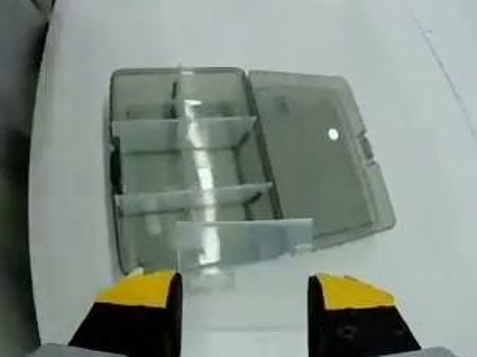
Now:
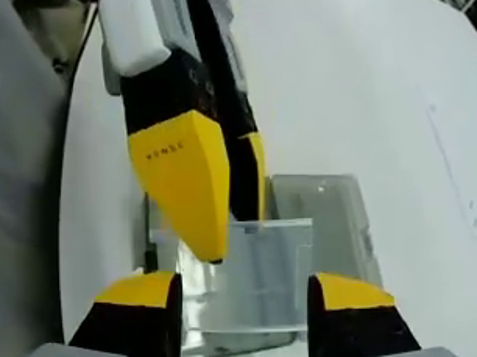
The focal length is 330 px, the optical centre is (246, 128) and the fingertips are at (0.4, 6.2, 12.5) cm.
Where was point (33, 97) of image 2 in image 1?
[8, 25]
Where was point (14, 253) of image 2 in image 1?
out of view
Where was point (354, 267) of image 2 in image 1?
[353, 173]
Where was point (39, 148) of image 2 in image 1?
[13, 81]
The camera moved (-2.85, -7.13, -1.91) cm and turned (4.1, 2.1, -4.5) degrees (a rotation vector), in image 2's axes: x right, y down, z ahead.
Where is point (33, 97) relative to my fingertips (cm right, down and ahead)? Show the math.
Same point in image 1: (8, 25)
Lens distortion: too large to triangulate
Estimated depth: about 26.6 cm
Right of the camera: about -20.2 cm
Down from the camera: about -2.9 cm
Offset = (right, down, depth) - fingertips = (-20.2, -2.9, 26.6) - (0.4, 6.2, 12.5) = (-20.6, -9.1, 14.1) cm
Between the fingers? no
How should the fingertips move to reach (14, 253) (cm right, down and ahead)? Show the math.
Same point in image 1: out of view, so can't triangulate
Estimated depth: about 21.8 cm
Right of the camera: about -19.9 cm
Down from the camera: about 10.8 cm
Offset = (right, down, depth) - fingertips = (-19.9, 10.8, 21.8) - (0.4, 6.2, 12.5) = (-20.3, 4.6, 9.3) cm
Between the fingers? no
